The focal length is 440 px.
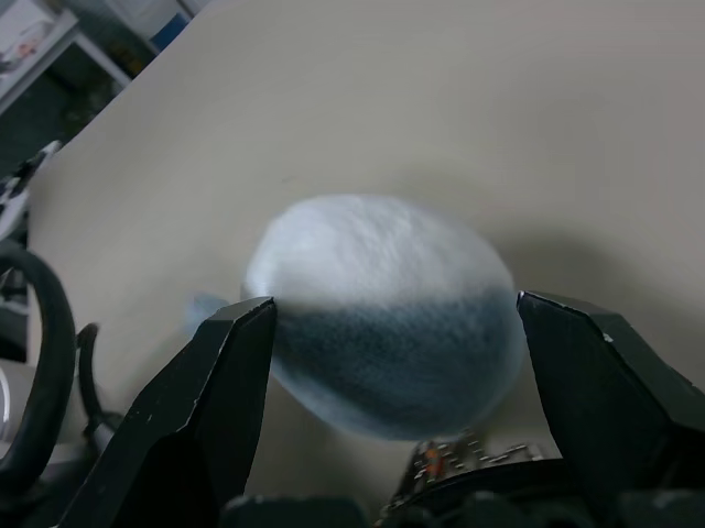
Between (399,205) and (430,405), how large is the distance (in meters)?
0.04

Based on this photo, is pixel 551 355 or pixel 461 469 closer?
pixel 551 355

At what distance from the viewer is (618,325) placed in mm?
74

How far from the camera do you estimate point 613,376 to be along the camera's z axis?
6.8 cm

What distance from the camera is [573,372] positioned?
0.08 metres

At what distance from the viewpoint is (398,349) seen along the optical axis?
9.1cm

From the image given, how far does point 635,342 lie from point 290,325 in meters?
0.07

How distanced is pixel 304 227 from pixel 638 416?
0.07 meters

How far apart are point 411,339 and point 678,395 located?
0.04 meters

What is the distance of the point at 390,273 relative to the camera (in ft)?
0.30

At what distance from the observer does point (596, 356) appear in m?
0.07

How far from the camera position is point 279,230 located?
0.11 metres

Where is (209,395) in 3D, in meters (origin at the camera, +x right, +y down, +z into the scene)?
(-0.020, 0.019, 0.063)

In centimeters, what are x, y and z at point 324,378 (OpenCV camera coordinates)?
(-0.5, 2.5, 9.6)

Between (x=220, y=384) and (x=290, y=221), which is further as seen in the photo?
(x=290, y=221)

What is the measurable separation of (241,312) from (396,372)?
0.112 ft

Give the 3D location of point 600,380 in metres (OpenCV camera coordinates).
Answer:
(0.041, 0.019, 0.070)

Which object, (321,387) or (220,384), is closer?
(220,384)

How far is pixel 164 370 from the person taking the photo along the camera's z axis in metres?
0.07

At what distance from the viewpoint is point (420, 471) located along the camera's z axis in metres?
0.13

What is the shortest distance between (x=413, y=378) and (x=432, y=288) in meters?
0.02
